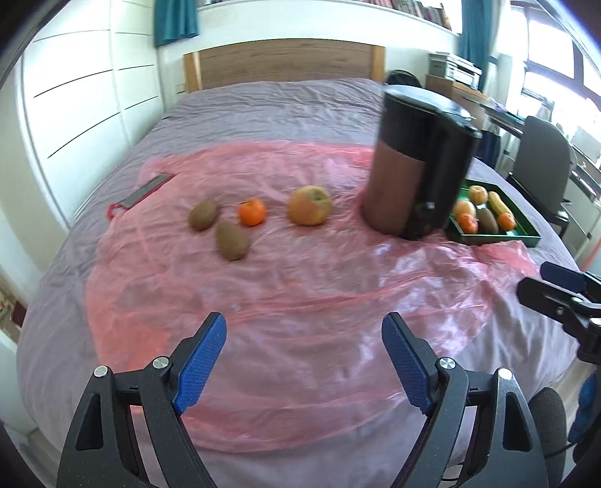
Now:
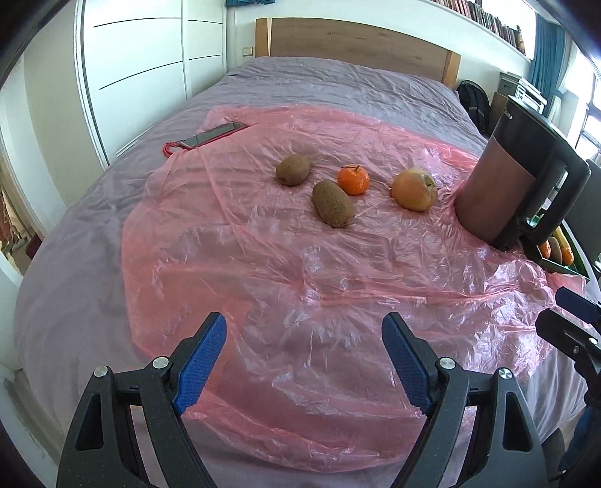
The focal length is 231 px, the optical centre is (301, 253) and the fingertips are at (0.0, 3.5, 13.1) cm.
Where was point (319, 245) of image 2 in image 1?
[216, 279]
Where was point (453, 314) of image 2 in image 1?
[341, 315]
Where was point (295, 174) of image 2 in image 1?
[202, 220]
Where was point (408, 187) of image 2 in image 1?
[298, 207]
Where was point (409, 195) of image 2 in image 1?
[301, 213]
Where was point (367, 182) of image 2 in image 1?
[263, 211]
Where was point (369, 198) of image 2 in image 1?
[266, 225]
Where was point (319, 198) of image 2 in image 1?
[218, 238]
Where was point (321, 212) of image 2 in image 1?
[221, 250]
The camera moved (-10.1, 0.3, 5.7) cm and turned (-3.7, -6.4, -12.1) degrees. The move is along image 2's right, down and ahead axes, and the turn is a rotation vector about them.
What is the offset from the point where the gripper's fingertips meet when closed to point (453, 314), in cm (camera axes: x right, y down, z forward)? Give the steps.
In image 1: (341, 315)
Lens distortion: too large to triangulate
Depth by eye ~ 19.8 cm
Right of the camera ~ 15.9 cm
Down from the camera ~ 6.3 cm
Offset = (right, down, depth) - fingertips = (15.9, 6.3, 19.8) - (0.0, 3.5, 13.1) = (15.9, 2.8, 6.7) cm
Would closing now pinch that exact spot? no
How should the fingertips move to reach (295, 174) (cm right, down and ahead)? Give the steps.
In image 1: (202, 220)
Lens distortion: too large to triangulate
Depth by eye ~ 32.1 cm
Right of the camera ~ -0.9 cm
Down from the camera ~ -11.4 cm
Offset = (right, down, depth) - fingertips = (-0.9, -11.4, 32.1) - (0.0, 3.5, 13.1) = (-0.9, -14.9, 19.0) cm
Would closing now pinch that exact spot? no
